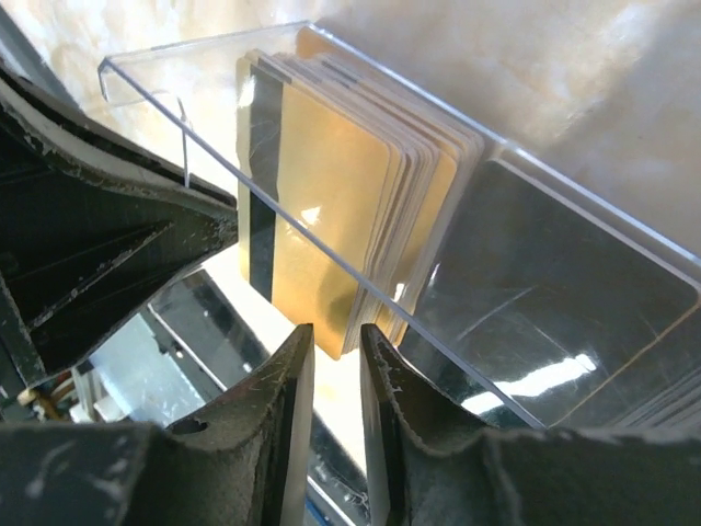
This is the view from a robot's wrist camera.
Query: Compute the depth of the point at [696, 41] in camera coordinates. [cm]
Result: Looks like 8.4 cm.
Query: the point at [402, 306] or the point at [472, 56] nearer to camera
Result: Closer: the point at [472, 56]
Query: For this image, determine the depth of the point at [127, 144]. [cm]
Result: Somewhere near 14.1 cm.
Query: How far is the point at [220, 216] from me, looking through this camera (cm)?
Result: The camera is 16.2 cm from the point at [220, 216].
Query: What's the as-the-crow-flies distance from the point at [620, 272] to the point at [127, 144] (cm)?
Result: Estimated: 13.8 cm.
